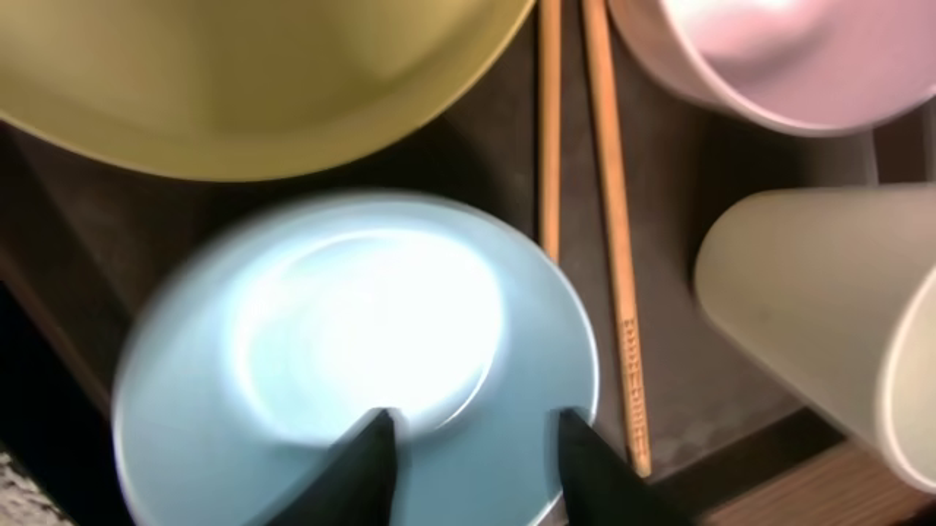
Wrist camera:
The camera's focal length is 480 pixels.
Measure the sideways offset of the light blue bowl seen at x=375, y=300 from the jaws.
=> 32 mm to the left
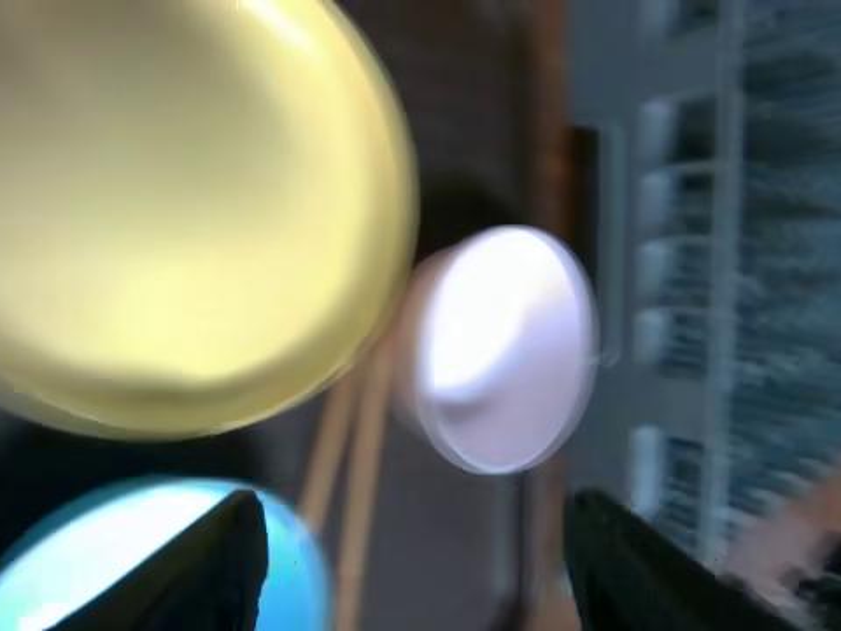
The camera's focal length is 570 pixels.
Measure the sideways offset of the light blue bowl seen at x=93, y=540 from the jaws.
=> 116 mm to the left
